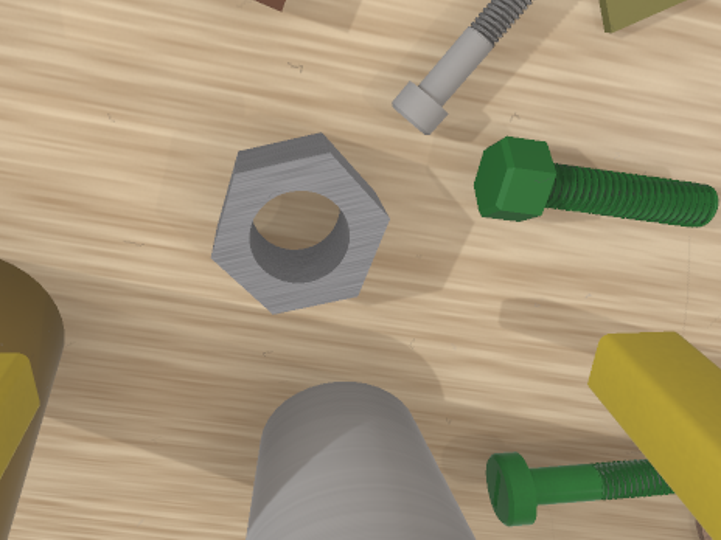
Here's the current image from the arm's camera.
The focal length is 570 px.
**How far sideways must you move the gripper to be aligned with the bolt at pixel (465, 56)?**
1.6 inches right

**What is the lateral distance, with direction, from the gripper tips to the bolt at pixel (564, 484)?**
3.5 inches right

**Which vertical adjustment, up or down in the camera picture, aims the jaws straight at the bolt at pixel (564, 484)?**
down

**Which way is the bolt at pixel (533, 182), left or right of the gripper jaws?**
right

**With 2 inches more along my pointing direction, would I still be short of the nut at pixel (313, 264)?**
yep

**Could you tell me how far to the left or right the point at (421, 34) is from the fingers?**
1.2 inches right

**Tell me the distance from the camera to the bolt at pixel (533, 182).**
5.4 inches

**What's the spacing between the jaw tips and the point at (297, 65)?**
3.4 inches

